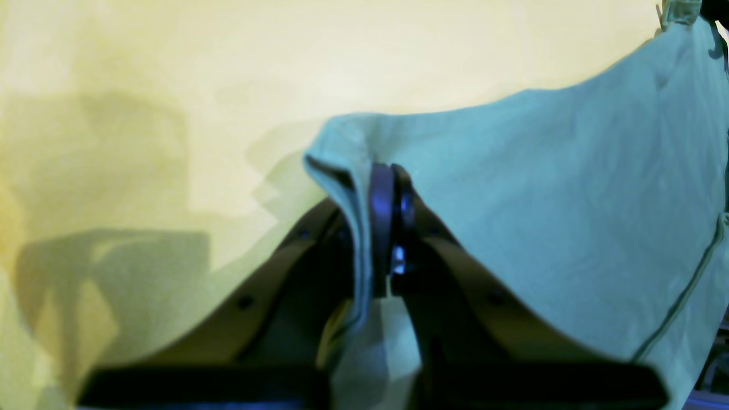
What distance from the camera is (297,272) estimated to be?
7.4cm

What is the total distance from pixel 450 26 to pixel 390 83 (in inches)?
2.22

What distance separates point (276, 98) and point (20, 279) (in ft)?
0.34

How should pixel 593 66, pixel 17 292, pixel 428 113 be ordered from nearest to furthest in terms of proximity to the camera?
pixel 17 292
pixel 428 113
pixel 593 66

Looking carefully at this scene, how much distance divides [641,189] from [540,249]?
0.13 metres

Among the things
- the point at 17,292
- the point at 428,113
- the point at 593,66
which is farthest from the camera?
the point at 593,66

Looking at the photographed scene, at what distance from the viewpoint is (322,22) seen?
0.449 ft

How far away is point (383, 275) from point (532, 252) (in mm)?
125

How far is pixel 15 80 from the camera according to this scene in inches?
3.61

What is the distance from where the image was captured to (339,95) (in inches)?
5.48

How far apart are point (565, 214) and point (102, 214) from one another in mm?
234

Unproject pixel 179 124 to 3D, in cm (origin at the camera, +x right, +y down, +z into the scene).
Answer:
(-6.9, -3.0, 11.2)

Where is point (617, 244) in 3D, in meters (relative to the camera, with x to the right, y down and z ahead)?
(0.179, 0.026, 0.222)

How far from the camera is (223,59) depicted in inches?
4.66

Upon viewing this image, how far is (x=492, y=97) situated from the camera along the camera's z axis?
18.2cm

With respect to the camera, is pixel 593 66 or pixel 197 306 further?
pixel 593 66

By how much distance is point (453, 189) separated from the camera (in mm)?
166

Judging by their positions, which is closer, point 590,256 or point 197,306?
point 197,306

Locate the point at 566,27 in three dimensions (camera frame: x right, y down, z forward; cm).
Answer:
(14.2, -13.1, 22.1)

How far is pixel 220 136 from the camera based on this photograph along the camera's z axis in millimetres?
117

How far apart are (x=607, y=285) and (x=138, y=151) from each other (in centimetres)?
27.7

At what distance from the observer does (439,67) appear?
16.6cm

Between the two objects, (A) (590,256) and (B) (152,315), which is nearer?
(B) (152,315)
